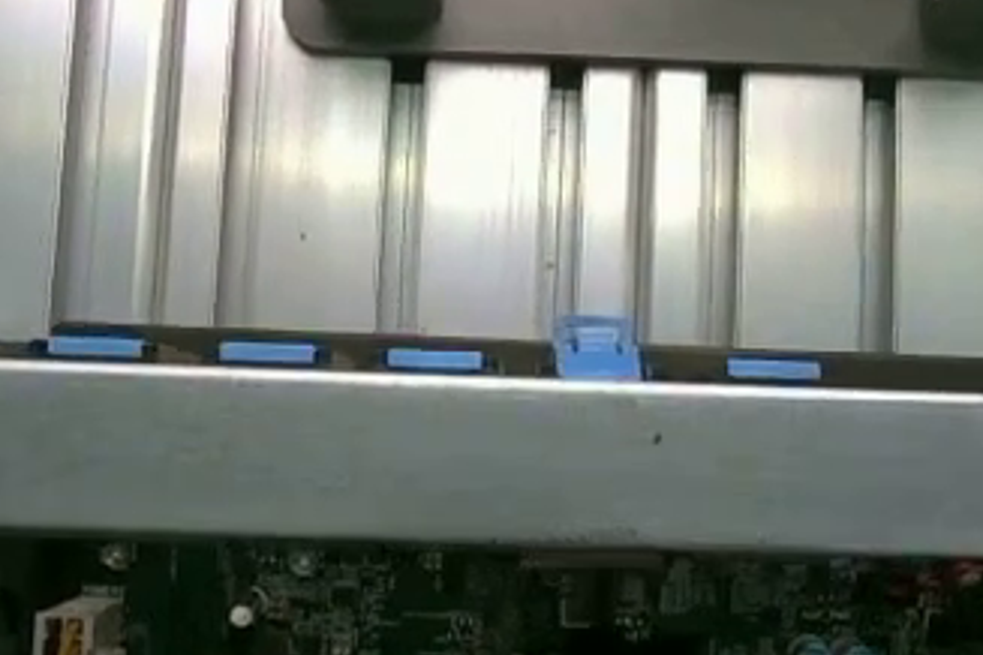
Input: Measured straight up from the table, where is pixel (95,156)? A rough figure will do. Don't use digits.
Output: zero centimetres
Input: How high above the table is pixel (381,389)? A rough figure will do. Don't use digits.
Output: seventeen centimetres
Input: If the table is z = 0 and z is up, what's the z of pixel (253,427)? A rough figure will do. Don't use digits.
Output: seventeen centimetres
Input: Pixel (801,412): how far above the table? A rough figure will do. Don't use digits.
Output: seventeen centimetres
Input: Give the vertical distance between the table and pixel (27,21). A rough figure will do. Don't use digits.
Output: zero centimetres
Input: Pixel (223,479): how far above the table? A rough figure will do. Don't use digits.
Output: seventeen centimetres
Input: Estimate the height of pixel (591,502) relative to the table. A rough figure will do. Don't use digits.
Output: seventeen centimetres
